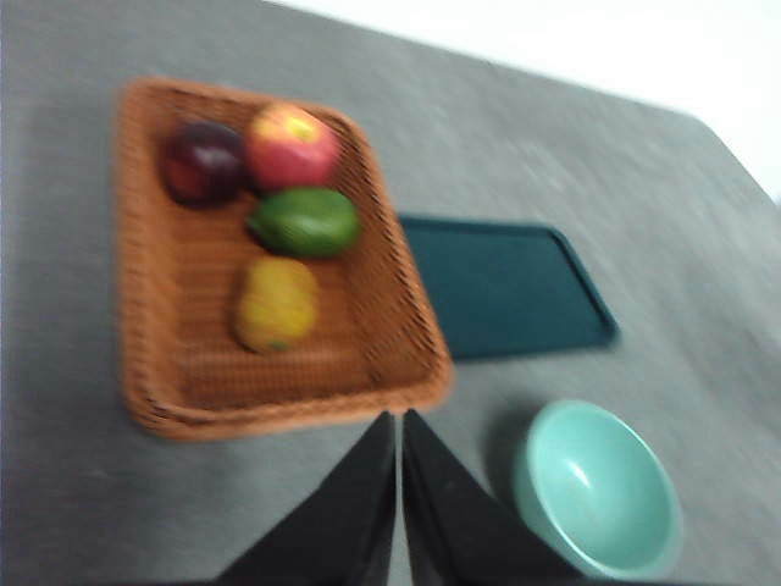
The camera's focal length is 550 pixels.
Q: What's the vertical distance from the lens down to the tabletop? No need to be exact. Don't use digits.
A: Thirty-four centimetres
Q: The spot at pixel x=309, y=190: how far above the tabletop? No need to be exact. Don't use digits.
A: Six centimetres
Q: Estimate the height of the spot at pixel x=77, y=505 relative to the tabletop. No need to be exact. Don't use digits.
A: Zero centimetres
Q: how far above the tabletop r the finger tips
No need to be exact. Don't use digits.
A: Twenty-four centimetres
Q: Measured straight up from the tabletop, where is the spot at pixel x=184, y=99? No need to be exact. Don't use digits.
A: Five centimetres
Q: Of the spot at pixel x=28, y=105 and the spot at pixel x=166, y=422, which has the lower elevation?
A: The spot at pixel x=28, y=105
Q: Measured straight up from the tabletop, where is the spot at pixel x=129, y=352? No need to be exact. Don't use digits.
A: Six centimetres
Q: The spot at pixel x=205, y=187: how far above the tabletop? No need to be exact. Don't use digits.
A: Four centimetres
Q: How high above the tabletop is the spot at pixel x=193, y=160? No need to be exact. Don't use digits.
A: Six centimetres
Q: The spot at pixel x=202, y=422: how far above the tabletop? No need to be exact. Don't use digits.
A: Six centimetres
